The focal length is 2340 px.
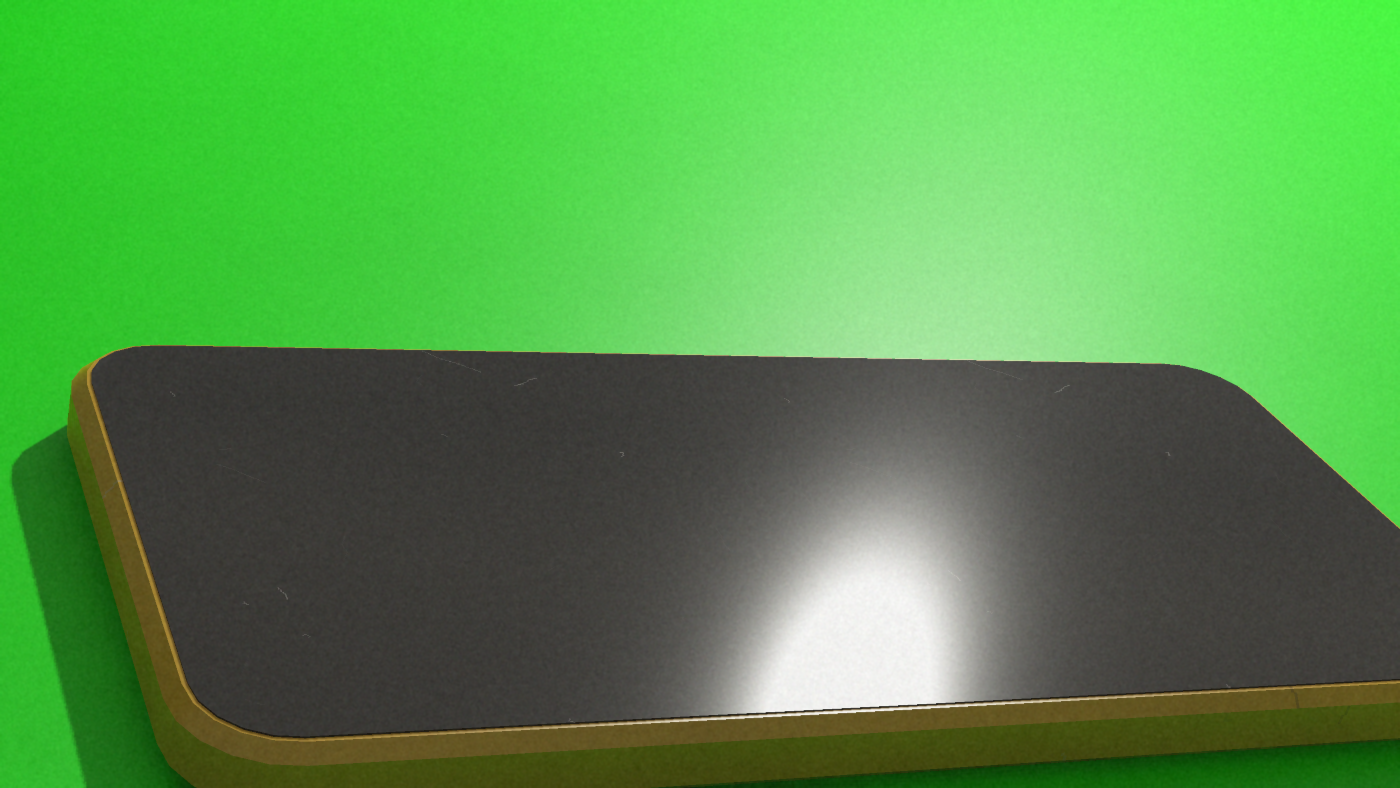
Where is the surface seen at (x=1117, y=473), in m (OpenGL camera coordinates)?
(0.051, -0.010, -0.289)

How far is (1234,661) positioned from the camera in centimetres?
25.4

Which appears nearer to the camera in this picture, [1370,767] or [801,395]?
[1370,767]

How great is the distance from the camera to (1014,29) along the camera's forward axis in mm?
481

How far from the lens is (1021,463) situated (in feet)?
0.937

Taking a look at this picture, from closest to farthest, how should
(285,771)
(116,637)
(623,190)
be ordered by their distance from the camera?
(285,771) < (116,637) < (623,190)

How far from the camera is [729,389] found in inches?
11.27

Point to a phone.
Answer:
(718, 566)

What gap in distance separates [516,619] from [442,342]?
76 mm

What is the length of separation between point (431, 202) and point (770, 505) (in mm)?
97

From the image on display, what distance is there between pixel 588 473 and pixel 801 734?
1.84 inches

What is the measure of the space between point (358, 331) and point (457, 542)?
6.3 cm

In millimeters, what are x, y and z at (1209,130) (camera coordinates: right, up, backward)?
(98, 50, -449)

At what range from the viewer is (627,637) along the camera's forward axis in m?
0.232

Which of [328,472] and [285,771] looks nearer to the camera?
[285,771]

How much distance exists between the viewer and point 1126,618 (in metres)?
0.257

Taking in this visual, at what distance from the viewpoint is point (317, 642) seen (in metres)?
0.220

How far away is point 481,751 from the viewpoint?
21.3cm
